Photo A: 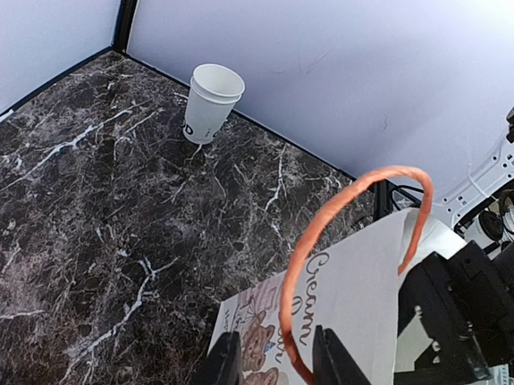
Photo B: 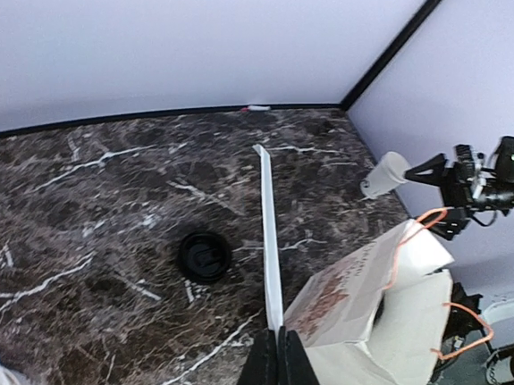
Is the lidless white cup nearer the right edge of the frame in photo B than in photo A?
yes
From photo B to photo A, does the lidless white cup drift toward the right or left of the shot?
left
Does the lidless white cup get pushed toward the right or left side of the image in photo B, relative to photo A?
right
